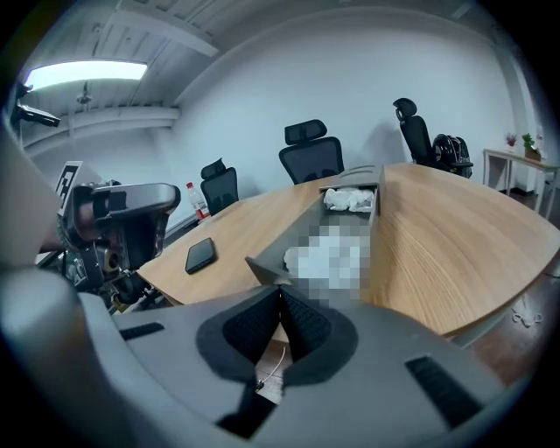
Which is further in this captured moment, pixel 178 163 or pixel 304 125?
pixel 178 163

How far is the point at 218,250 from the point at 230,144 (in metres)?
1.774

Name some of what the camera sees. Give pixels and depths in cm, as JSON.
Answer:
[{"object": "drawer", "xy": [302, 232], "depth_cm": 20.7}]

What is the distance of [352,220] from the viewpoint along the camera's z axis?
21.8 centimetres

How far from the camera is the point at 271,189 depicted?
1.688 metres

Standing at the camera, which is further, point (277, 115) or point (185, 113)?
point (185, 113)

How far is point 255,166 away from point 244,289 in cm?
168.2

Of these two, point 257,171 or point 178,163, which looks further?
point 178,163

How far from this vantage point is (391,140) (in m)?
1.041

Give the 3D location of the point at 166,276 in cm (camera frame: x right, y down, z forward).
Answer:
(-28.9, 14.0, 26.0)

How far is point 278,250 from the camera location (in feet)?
0.565

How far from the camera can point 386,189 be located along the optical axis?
0.317 metres

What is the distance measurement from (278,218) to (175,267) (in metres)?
0.324

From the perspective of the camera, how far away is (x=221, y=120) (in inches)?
57.42

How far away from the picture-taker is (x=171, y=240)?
1.372 metres

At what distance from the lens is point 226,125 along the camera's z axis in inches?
58.25

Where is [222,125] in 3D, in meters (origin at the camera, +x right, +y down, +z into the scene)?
(-0.789, -1.317, 1.490)

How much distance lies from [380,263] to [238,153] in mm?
1887
